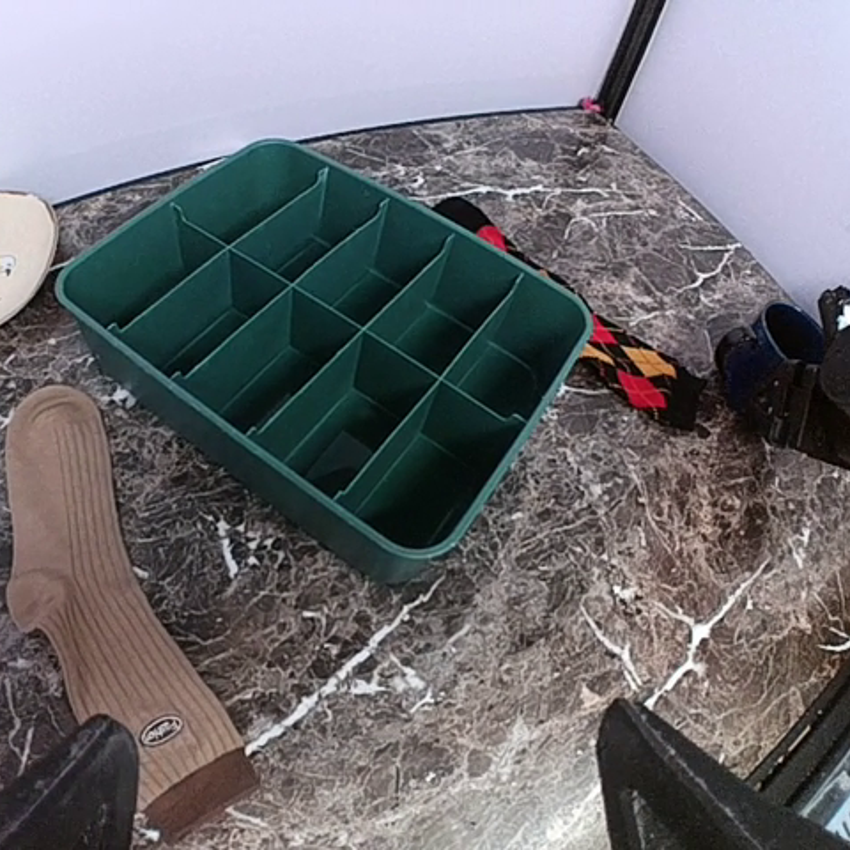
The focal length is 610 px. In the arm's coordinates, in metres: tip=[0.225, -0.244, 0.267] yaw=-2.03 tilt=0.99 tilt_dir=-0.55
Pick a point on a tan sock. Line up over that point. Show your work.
Tan sock: at (73, 588)
Going straight down, the gripper lands at: (305, 766)
Gap right in the image ≈ -0.147 m
Gap up in the image ≈ 0.096 m
Image right, in the arm's axes = (cos(yaw), sin(yaw)) = (cos(-2.03), sin(-2.03)) = (-0.443, -0.896)
Image up, in the arm's axes = (-sin(yaw), cos(yaw)) = (0.896, -0.443)
Move = gap right × image right + gap up × image up = -0.147 × (-0.443, -0.896) + 0.096 × (0.896, -0.443) = (0.151, 0.089) m
Goal = tip + move = (0.225, -0.244) + (0.151, 0.089) = (0.376, -0.155) m
Length of the move = √(0.151² + 0.089²) = 0.175 m
Lined up already (within 0.02 m)? 0.175 ≥ 0.02, so no
